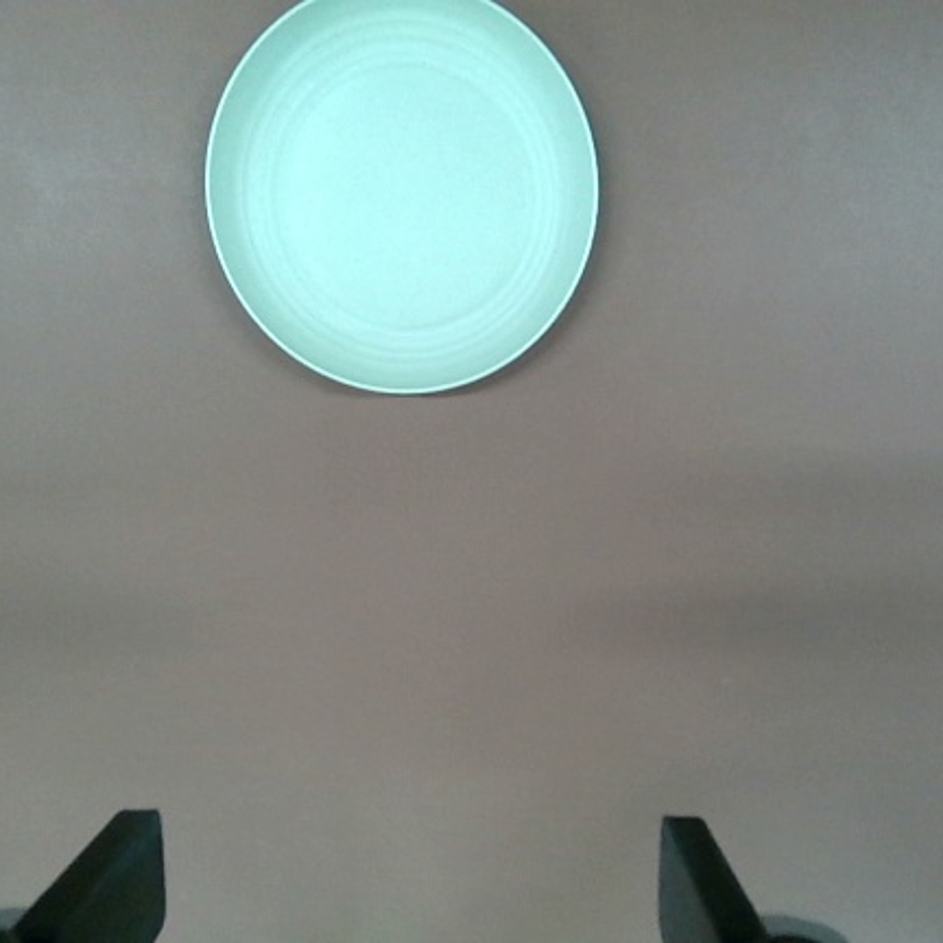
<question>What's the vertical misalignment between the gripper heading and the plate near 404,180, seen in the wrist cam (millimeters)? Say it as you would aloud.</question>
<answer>up two hundred twenty-seven millimetres</answer>
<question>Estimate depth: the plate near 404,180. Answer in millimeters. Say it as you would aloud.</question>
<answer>five hundred four millimetres</answer>
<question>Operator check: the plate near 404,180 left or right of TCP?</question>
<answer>left</answer>
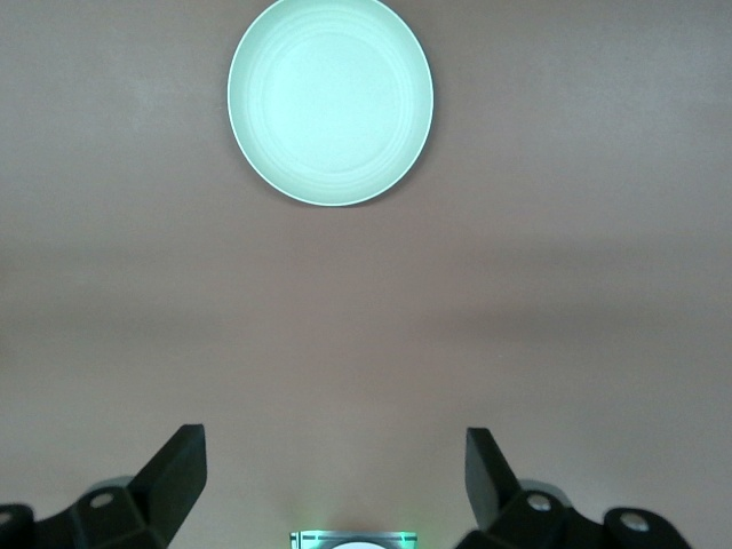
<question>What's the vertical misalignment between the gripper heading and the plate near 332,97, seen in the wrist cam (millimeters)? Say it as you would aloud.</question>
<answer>up two hundred twenty-three millimetres</answer>
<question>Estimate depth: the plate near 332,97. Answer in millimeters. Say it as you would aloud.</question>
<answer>five hundred five millimetres</answer>
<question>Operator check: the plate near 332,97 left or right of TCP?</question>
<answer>left</answer>
